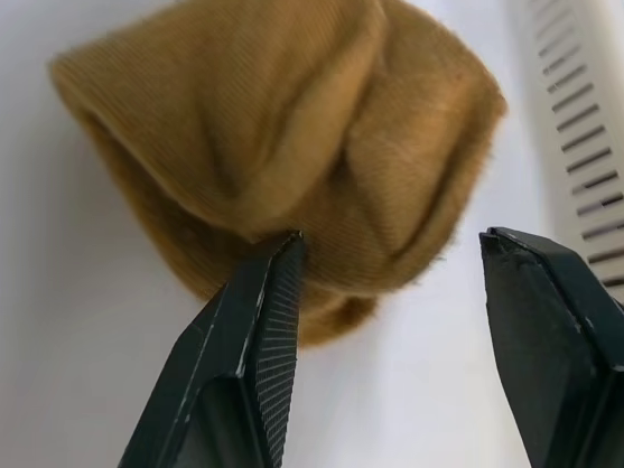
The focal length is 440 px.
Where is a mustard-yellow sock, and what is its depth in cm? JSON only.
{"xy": [290, 122], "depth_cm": 9.4}
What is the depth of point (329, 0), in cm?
10.3
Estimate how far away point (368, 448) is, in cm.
12.6
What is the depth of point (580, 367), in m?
0.061
